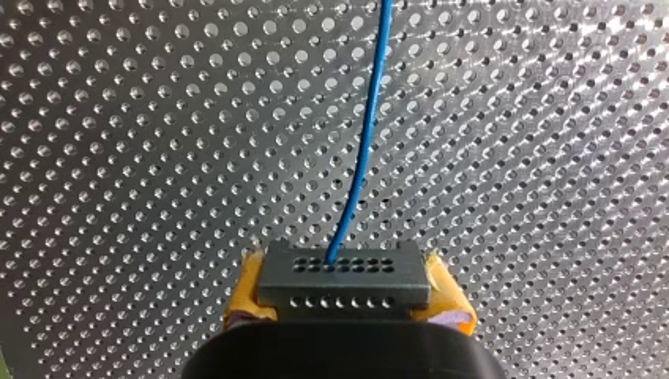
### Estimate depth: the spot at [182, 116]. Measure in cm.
35.2 centimetres

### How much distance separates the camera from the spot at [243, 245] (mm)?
406 millimetres

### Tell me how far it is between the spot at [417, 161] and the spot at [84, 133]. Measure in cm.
25.3 centimetres

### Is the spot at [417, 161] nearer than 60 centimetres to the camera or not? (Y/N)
Y

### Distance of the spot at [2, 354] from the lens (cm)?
45.3 centimetres

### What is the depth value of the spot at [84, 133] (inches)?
14.0 inches

